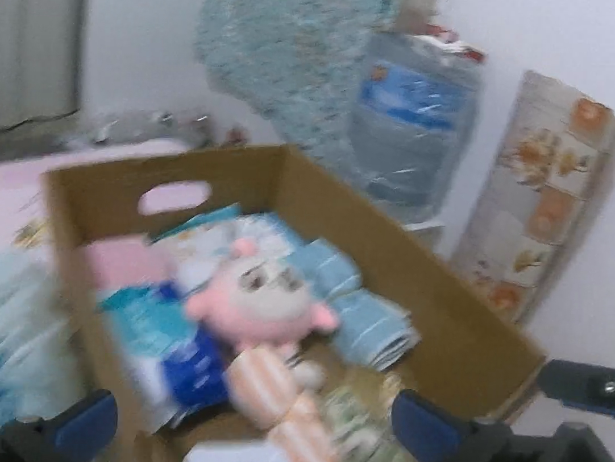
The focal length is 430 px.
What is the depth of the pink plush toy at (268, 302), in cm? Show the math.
Physical size ≈ 8.6 cm
Endpoints: (236, 350), (293, 268)
Size in pixels = √((293 − 236)² + (350 − 268)²) = 100 px
Depth = focal length × physical size ÷ size in pixels = 430 × 8.6 ÷ 100 = 37.0 cm
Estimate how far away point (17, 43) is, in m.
1.69
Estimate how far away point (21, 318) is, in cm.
23.5
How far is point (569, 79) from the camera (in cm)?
58.5
